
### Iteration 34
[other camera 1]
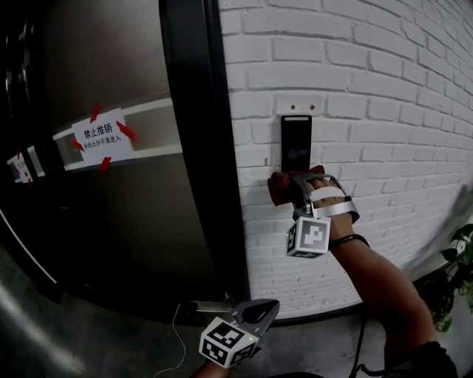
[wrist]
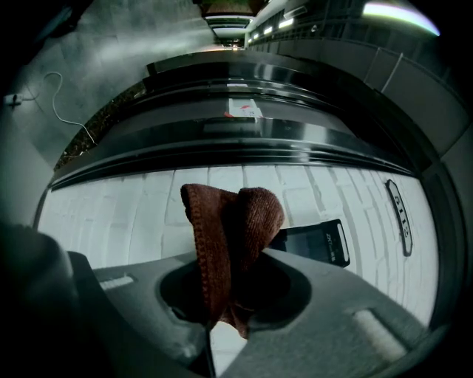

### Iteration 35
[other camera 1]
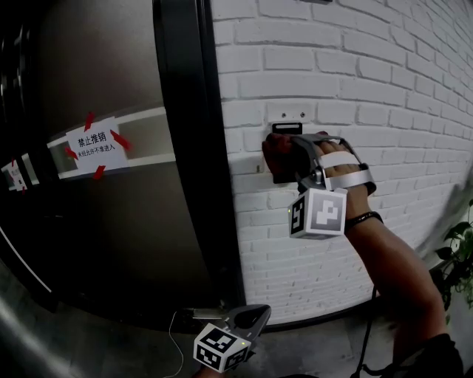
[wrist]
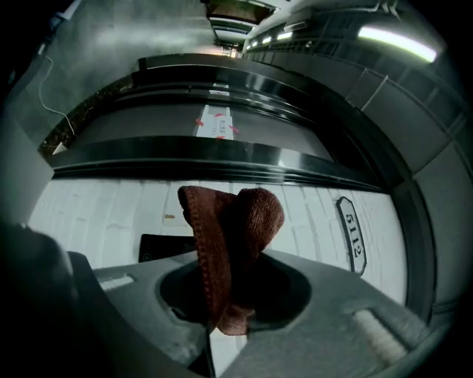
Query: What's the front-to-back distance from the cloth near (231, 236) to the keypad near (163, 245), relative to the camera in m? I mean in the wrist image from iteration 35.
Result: Depth difference is 0.054m.
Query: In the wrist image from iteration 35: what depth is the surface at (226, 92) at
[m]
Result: Maybe 0.909m.
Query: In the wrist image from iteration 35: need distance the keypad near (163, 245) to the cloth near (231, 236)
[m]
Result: Roughly 0.126m in a straight line.
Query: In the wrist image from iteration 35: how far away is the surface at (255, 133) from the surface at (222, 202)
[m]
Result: My estimate is 0.754m.
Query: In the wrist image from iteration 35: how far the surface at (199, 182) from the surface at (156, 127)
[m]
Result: 0.702m or so.
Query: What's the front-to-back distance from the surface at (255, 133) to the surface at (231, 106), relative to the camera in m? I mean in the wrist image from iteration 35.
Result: By about 0.166m.
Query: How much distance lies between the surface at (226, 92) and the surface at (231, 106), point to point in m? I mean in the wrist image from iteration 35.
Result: Approximately 0.201m.
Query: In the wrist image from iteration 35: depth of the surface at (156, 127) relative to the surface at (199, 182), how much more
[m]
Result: That's about 0.363m.
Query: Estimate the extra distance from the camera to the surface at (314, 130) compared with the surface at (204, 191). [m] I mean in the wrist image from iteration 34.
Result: The surface at (314, 130) is farther by 0.115m.
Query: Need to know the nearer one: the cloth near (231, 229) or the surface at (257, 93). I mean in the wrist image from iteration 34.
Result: The closer one is the cloth near (231, 229).
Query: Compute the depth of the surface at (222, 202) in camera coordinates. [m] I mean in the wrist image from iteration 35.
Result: About 0.097m from the camera.
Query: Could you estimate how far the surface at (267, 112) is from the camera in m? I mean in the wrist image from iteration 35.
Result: 0.950m.
